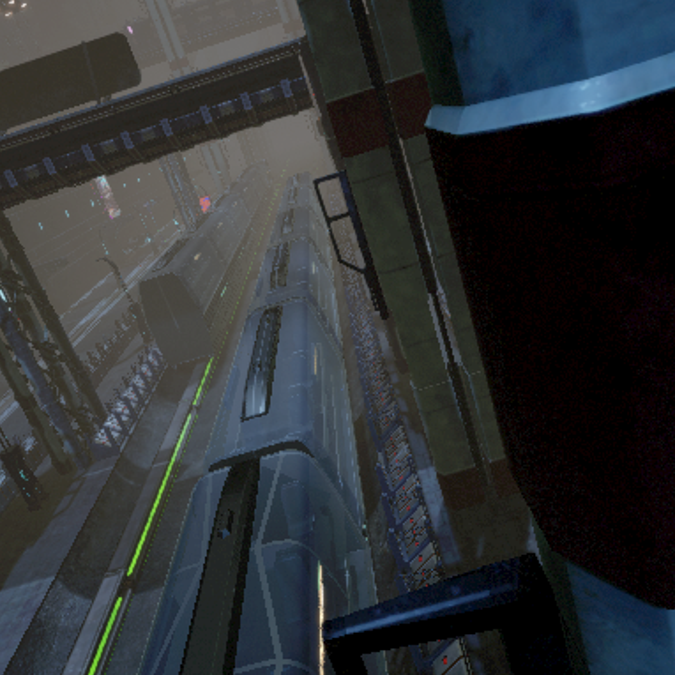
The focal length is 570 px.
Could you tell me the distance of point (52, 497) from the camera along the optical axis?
2141 centimetres

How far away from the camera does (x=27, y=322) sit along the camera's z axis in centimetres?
2266

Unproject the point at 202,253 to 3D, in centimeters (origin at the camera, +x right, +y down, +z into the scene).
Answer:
(-817, -522, 3392)

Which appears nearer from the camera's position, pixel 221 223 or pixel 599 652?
pixel 599 652

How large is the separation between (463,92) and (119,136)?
19102 millimetres

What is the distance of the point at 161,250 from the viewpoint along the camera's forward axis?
63.4 m

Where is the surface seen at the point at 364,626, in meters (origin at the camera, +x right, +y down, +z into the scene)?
(0.08, 0.88, 1.82)

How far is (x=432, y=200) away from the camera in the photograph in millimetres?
11354

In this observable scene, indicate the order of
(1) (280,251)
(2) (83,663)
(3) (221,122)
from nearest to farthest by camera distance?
(2) (83,663), (3) (221,122), (1) (280,251)

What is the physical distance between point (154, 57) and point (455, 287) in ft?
218

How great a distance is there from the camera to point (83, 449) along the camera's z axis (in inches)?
882

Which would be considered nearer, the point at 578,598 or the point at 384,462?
the point at 578,598

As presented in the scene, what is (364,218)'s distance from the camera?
11.6m

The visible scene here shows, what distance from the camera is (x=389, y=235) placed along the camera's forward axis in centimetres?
1161

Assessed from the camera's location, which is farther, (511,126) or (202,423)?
(202,423)

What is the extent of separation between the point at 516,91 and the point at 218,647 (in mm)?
7111

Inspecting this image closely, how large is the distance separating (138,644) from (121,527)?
519cm

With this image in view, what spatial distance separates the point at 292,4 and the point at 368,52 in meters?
61.2

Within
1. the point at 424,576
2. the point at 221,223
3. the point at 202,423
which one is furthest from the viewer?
the point at 221,223

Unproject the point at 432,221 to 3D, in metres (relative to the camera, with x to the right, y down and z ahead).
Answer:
(1.96, -2.44, 11.54)

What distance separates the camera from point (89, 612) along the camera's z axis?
52.6ft

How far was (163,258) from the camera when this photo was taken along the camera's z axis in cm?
2887

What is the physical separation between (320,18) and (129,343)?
2911cm
